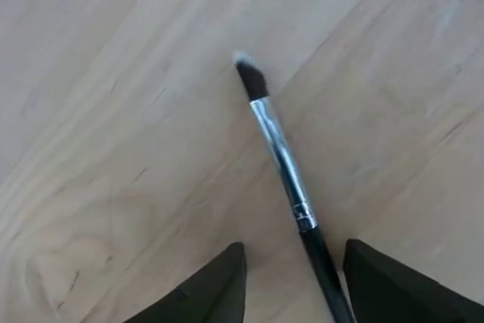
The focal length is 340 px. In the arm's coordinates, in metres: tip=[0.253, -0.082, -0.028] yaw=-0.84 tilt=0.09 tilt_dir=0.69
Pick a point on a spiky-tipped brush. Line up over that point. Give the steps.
Spiky-tipped brush: pixel (252, 75)
Going straight down, the gripper lands at: (292, 253)
Offset right in the image ≈ -0.012 m
Offset up in the image ≈ 0.054 m
Image right, in the arm's axes = (cos(yaw), sin(yaw)) = (cos(-0.84), sin(-0.84)) = (0.667, -0.745)
Image up, in the arm's axes = (-sin(yaw), cos(yaw)) = (0.745, 0.667)
Move = offset right × image right + offset up × image up = -0.012 × (0.667, -0.745) + 0.054 × (0.745, 0.667) = (0.032, 0.045) m
New position = tip + move = (0.253, -0.082) + (0.032, 0.045) = (0.285, -0.037) m
Distance to move = √(0.032² + 0.045²) = 0.055 m
Lined up to begin with (within 0.02 m)? 0.055 ≥ 0.02, so no
